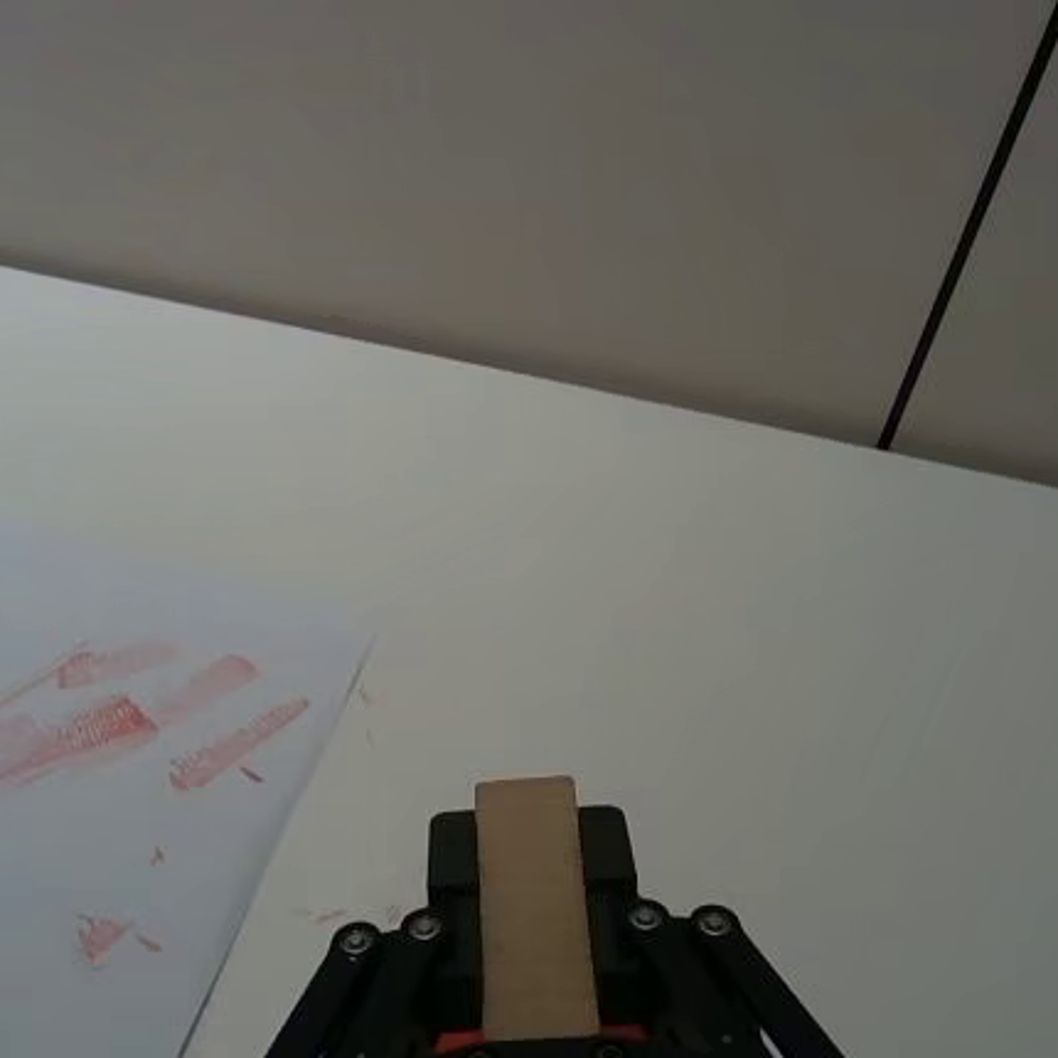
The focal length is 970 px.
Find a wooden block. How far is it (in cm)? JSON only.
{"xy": [540, 985], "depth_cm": 14.0}
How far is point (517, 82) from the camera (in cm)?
30.8
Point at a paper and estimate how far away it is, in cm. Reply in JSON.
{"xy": [15, 756], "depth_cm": 25.5}
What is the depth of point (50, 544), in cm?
30.6
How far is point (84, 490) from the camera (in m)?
0.323
